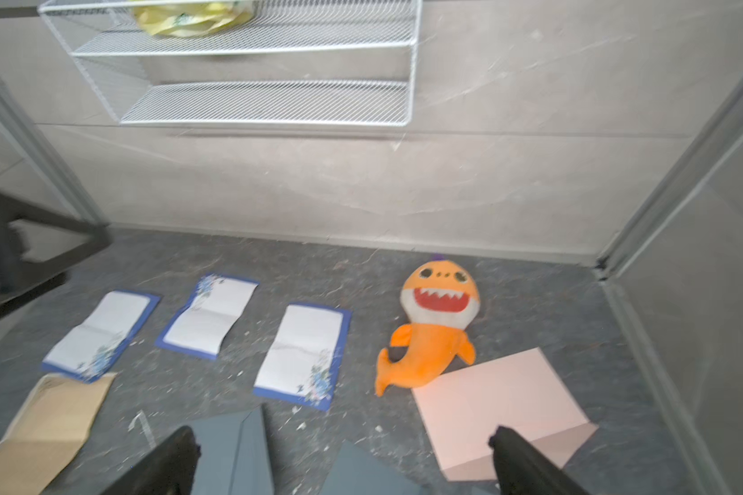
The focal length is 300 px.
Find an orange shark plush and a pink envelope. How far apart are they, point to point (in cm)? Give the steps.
Orange shark plush: at (438, 325), depth ≈ 44.4 cm
Pink envelope: at (499, 403), depth ≈ 44.0 cm
Difference across the image ≈ 13.8 cm
Depth difference = 44.4 - 44.0 = 0.4 cm
Distance = sqrt(difference across the image^2 + depth difference^2) = sqrt(13.8^2 + 0.4^2) = 13.8 cm
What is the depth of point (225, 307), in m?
0.572
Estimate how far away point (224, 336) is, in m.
0.533
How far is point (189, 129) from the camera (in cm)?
56.3
